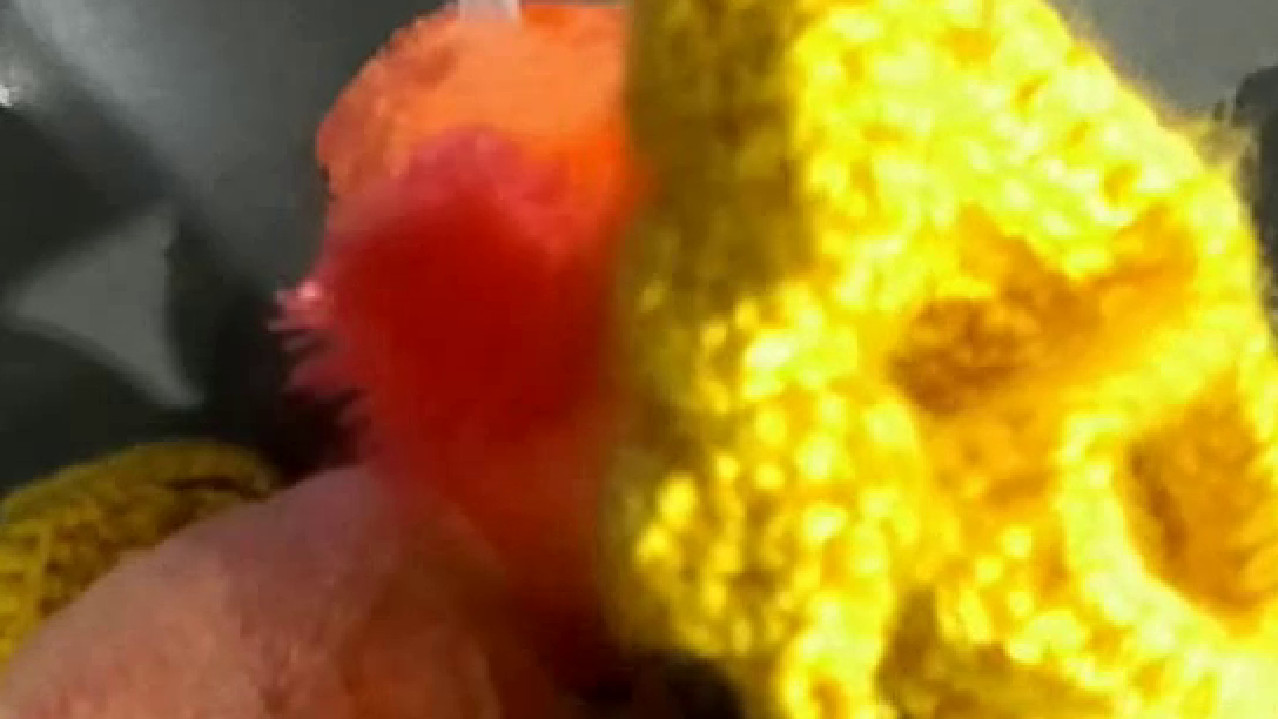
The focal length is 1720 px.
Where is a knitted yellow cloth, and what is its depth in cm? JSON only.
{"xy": [973, 508], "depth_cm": 13.7}
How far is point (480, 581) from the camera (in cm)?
16.6
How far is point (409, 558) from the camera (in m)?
0.168
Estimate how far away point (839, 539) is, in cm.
13.1
